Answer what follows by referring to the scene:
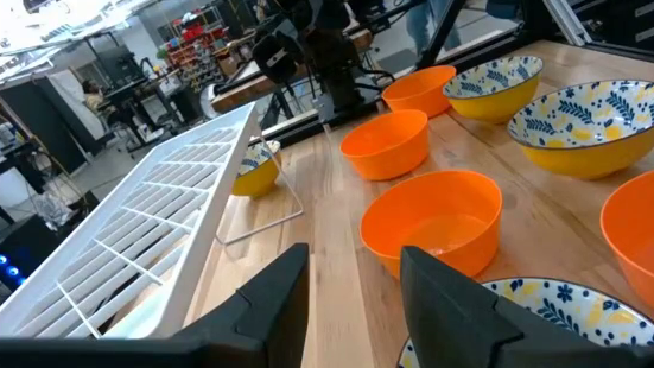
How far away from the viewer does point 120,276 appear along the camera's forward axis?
0.714ft

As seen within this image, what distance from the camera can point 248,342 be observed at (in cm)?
5.5

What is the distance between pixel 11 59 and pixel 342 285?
492.5cm

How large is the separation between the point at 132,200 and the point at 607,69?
589 mm

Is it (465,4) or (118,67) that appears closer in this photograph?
(465,4)

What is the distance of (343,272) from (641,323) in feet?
0.79

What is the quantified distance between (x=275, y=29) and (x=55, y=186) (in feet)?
12.74

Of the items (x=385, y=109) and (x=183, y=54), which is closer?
(x=385, y=109)

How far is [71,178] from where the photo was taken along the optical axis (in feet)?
12.22

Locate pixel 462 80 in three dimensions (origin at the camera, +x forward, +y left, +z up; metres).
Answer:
(0.566, -0.198, 0.151)

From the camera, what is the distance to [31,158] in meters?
3.51

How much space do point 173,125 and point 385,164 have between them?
397.2 centimetres

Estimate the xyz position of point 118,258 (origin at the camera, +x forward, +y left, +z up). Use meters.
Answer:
(0.241, 0.133, -0.047)

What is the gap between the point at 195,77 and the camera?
407.6cm

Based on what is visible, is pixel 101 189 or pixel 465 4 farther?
pixel 101 189

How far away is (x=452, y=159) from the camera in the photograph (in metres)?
0.47

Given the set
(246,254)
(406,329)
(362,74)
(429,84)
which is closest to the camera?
(406,329)

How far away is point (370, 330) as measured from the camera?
0.990 ft

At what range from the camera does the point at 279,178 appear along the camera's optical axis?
2.130ft

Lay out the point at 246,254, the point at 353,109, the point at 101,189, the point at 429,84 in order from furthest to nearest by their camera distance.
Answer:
the point at 101,189 → the point at 353,109 → the point at 429,84 → the point at 246,254

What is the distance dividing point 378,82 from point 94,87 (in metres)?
4.02

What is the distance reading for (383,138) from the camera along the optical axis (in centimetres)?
56.9

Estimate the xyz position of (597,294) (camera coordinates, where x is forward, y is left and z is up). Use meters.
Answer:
(0.194, -0.139, -0.057)
